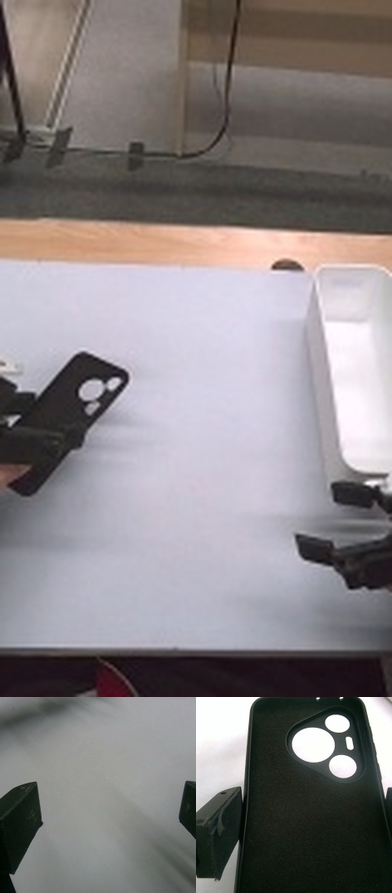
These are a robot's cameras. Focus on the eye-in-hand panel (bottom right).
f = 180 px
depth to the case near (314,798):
0.09 m
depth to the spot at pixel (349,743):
0.11 m
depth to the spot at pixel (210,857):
0.06 m
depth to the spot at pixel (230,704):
0.22 m
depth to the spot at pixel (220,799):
0.08 m
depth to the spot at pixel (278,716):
0.11 m
